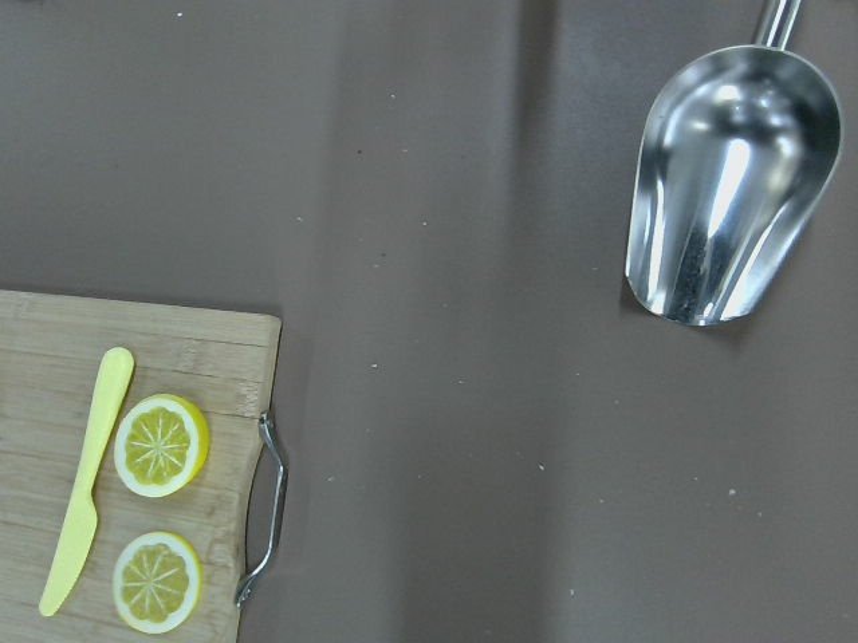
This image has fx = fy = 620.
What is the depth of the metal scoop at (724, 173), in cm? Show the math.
Physical size: about 14.8 cm
Opposite edges: (656, 312), (786, 51)
Size in the image = sqrt((786 - 656)^2 + (312 - 51)^2) = 292 px
Depth = focal length * physical size / size in the image = 620 * 14.8 / 292 = 31.4 cm
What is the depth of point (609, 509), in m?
0.349
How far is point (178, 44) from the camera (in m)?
0.452
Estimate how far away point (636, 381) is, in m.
0.356
